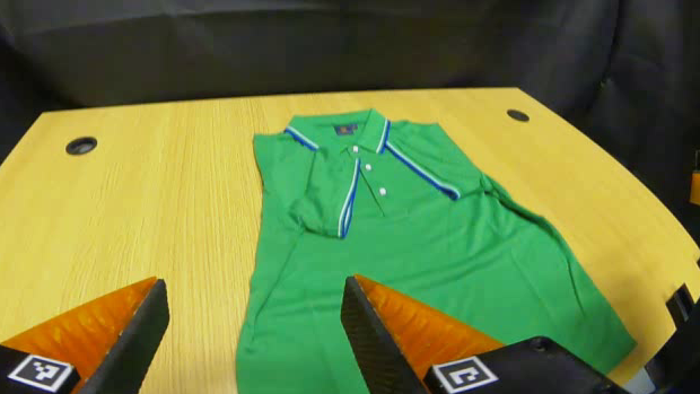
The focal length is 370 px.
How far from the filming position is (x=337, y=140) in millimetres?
500

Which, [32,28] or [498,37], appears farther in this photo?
[498,37]

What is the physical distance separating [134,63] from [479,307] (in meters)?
0.643

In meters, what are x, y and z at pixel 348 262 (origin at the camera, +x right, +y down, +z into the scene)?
(0.000, 0.070, 0.338)

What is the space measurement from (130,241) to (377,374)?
304mm

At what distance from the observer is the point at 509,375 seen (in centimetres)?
7.6

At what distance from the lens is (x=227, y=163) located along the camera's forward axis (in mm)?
439

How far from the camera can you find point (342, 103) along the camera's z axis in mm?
624

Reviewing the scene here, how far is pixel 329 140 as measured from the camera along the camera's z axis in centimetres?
49.7

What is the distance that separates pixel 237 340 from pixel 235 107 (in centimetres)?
44.7

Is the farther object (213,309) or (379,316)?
(213,309)

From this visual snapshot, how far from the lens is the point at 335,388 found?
0.237m

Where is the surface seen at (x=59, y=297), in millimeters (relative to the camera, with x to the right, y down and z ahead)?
(-248, 118, 237)

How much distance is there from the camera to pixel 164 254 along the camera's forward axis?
0.309m

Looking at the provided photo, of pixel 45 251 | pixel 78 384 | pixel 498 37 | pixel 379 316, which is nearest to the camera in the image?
pixel 78 384

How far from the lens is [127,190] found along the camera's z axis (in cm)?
36.6

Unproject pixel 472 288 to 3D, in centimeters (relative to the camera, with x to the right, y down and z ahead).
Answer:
(12.1, 10.2, 32.7)

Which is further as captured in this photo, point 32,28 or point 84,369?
point 32,28

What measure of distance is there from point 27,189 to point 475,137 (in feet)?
2.217

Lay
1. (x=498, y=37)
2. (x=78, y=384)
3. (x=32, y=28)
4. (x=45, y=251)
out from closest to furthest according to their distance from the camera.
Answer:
1. (x=78, y=384)
2. (x=45, y=251)
3. (x=32, y=28)
4. (x=498, y=37)

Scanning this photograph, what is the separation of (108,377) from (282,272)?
245 mm

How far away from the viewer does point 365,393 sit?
0.236m

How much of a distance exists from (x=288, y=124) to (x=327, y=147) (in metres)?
0.095
